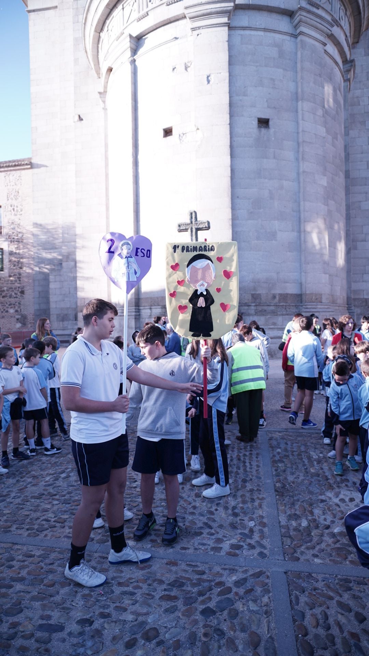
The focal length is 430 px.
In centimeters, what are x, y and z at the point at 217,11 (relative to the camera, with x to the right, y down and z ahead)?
(109, -1032, 1413)

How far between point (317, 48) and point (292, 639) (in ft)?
59.1

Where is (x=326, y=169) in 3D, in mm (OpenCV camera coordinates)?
(5258, -5864, 16031)

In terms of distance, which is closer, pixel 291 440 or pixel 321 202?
pixel 291 440

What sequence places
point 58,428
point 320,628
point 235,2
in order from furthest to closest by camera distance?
point 235,2 → point 58,428 → point 320,628

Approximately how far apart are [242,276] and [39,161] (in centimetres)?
1454

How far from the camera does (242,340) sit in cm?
649

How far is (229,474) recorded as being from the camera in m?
5.19

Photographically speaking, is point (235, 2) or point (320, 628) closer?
point (320, 628)

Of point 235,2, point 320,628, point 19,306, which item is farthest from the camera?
point 19,306

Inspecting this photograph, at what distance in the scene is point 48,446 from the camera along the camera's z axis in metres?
6.21

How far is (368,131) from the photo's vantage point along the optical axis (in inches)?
754

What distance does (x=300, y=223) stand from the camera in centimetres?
1530

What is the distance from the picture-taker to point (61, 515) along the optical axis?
13.8 feet

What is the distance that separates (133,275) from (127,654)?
2.71 m

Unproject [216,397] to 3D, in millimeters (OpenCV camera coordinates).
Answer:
(354, 763, 4762)

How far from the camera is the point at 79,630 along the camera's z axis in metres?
2.63

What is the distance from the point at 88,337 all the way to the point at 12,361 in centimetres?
321

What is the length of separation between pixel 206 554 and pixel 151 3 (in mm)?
17703

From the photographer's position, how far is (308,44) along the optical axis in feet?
49.9

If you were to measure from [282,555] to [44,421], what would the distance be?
3.99 meters

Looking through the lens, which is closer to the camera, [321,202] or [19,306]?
[321,202]

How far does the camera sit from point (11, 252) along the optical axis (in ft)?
88.1
